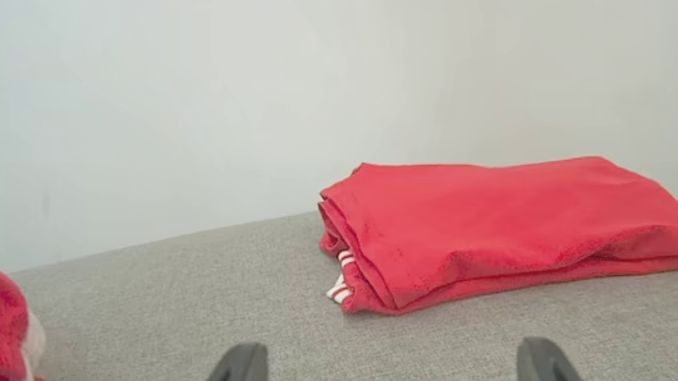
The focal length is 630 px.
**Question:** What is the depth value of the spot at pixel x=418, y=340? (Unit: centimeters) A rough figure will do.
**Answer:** 29 cm.

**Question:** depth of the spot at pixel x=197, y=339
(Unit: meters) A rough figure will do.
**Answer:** 0.32 m.

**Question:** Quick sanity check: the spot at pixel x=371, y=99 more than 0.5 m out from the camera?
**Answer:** Yes.

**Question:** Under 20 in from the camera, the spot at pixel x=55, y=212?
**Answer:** No.

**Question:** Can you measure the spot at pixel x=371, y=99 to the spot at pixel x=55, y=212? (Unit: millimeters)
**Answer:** 311 mm.

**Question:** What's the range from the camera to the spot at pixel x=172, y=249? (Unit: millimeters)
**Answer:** 453 mm.

